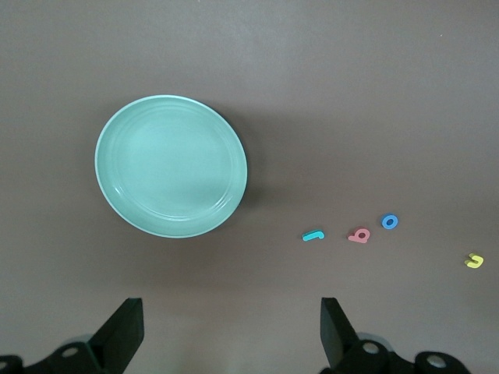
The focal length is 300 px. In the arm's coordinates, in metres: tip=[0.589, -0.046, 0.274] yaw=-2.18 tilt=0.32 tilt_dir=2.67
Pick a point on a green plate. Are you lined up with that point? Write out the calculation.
Green plate: pixel (172, 167)
Where the gripper would land: (234, 157)
Offset right in the image: about -0.086 m
Offset up in the image: about -0.013 m
Image right, in the arm's axes = (cos(yaw), sin(yaw)) = (cos(-2.18), sin(-2.18)) = (-0.572, -0.820)
Image up, in the arm's axes = (-sin(yaw), cos(yaw)) = (0.820, -0.572)
Move = offset right * image right + offset up * image up = -0.086 * (-0.572, -0.820) + (-0.013) * (0.820, -0.572) = (0.039, 0.078) m
Target = tip + move = (0.589, -0.046) + (0.039, 0.078) = (0.628, 0.032) m
Distance to move = sqrt(0.039^2 + 0.078^2) = 0.087 m
Lined up (within 0.02 m)? 0.087 >= 0.02, so no
